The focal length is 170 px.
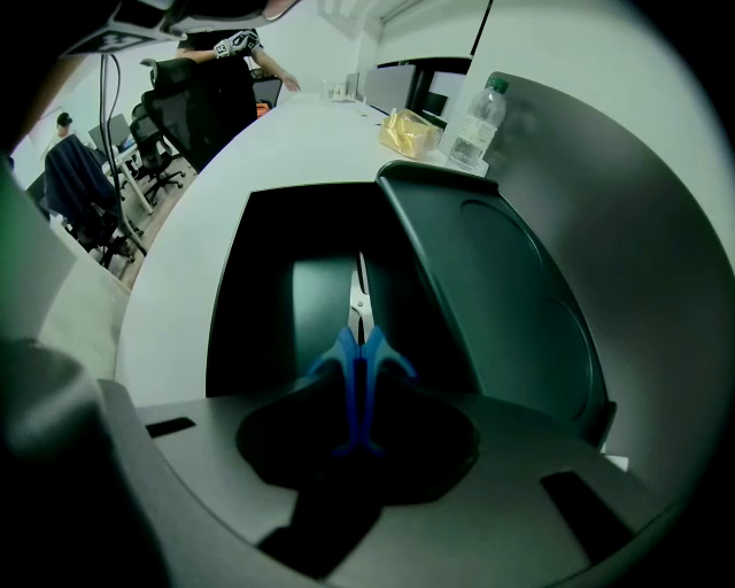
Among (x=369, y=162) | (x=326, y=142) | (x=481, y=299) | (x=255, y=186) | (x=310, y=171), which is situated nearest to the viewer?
(x=481, y=299)

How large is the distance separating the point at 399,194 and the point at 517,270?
3.91 inches

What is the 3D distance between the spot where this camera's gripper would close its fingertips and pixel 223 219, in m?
0.240

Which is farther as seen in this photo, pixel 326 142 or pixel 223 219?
pixel 326 142

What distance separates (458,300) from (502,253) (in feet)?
0.215

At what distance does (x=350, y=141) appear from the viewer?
34.9 cm

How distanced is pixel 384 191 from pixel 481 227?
0.079 m

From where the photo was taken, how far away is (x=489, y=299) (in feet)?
0.266

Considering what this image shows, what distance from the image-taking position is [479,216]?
121mm

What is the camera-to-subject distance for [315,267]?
0.529 feet

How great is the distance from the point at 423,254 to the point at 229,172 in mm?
379

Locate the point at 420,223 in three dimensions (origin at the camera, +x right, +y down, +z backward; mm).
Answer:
(34, -42, -101)

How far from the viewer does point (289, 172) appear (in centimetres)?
24.3

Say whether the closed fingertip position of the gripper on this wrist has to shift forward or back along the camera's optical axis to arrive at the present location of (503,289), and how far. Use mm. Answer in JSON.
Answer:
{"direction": "back", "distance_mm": 20}

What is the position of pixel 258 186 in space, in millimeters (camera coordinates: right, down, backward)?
(-166, -160, -218)

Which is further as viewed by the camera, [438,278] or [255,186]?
[255,186]

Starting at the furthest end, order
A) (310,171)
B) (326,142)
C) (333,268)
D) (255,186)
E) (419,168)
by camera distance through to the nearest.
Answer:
(326,142) → (310,171) → (255,186) → (333,268) → (419,168)

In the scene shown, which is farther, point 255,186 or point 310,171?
point 310,171

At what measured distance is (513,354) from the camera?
2.64 inches

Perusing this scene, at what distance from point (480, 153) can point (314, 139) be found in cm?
37.8

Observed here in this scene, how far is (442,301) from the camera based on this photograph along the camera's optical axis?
0.253 ft

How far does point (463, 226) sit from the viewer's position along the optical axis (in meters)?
0.108

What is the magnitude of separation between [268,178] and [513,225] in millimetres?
338

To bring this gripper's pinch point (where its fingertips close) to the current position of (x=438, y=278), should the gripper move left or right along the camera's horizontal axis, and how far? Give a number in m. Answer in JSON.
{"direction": "right", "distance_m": 0.042}

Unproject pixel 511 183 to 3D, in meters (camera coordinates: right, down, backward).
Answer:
(0.281, -0.208, -0.245)

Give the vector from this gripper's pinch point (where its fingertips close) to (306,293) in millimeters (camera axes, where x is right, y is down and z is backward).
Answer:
(-47, -50, -42)

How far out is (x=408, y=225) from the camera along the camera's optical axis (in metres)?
0.099
